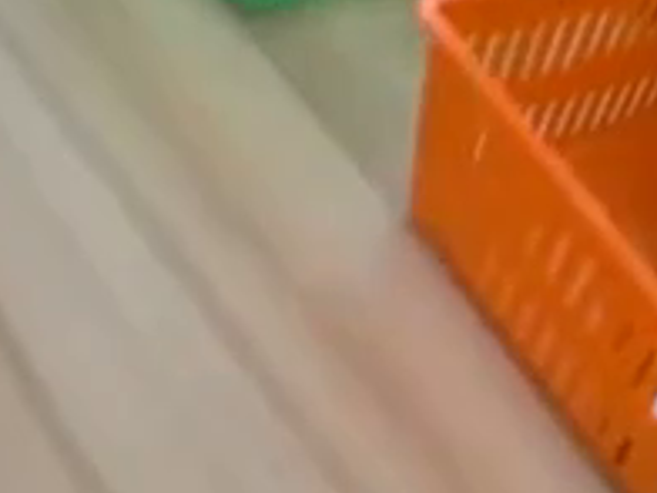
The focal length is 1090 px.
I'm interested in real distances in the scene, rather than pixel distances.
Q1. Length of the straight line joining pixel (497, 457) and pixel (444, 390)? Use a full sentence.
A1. A string stretched from pixel (497, 457) to pixel (444, 390) would measure 0.019 meters.

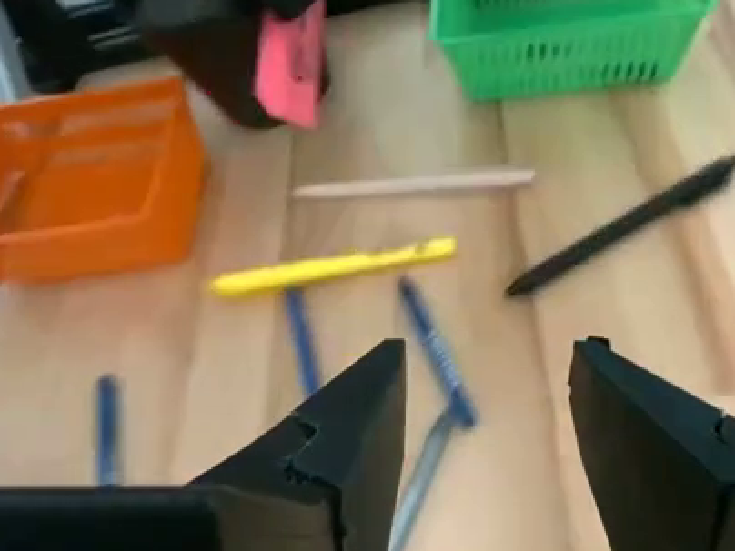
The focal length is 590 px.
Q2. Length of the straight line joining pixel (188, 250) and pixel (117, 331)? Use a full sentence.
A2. A string stretched from pixel (188, 250) to pixel (117, 331) would measure 0.061 meters.

